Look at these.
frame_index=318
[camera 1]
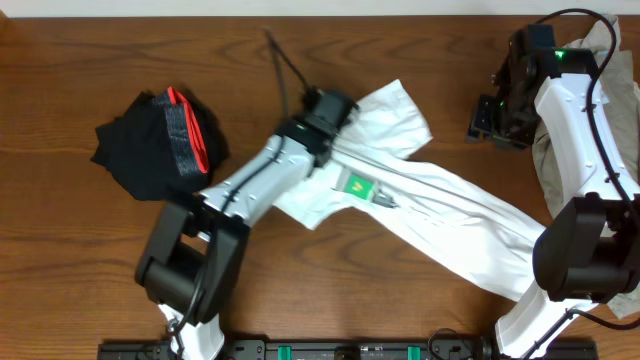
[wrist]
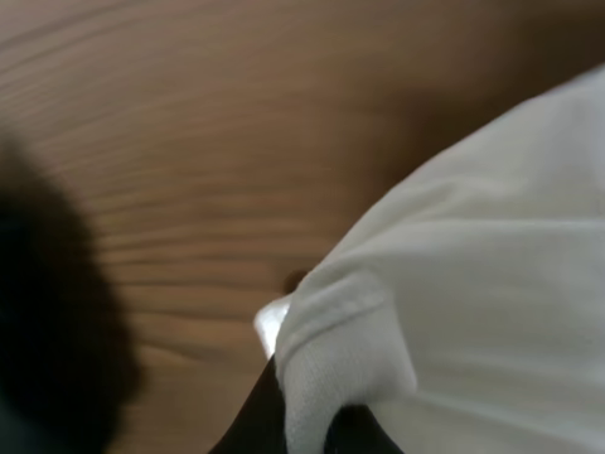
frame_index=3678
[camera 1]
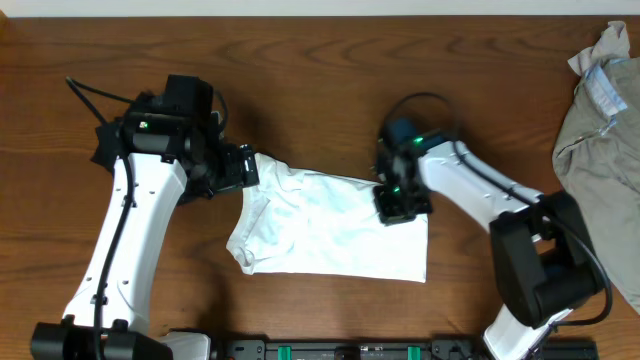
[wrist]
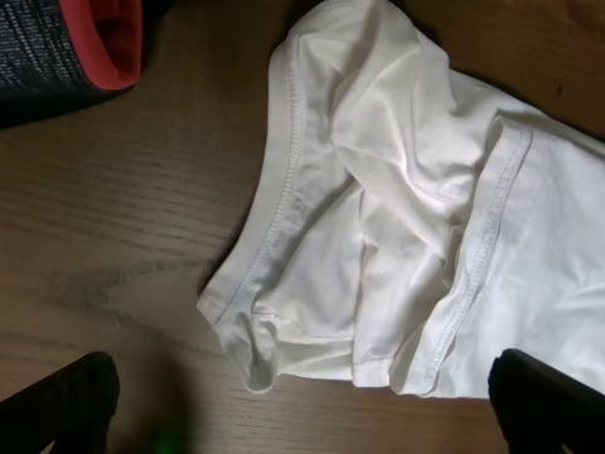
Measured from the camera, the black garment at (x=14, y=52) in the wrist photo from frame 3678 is 4.6 inches away.
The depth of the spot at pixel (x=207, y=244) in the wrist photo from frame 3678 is 10.1 inches.
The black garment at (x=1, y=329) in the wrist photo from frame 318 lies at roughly 7.0 inches from the camera.
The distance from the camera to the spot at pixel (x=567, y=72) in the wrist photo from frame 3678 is 10.0 inches.
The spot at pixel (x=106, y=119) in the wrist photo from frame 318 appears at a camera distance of 9.2 inches.
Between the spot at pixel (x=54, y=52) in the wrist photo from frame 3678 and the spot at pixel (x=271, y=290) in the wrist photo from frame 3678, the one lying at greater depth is the spot at pixel (x=271, y=290) in the wrist photo from frame 3678.
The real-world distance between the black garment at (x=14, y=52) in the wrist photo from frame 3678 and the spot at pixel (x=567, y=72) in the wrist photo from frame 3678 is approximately 11.3 inches.
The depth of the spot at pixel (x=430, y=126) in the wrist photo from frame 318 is 6.3 inches.
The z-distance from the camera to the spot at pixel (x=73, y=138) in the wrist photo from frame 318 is 9.6 inches.
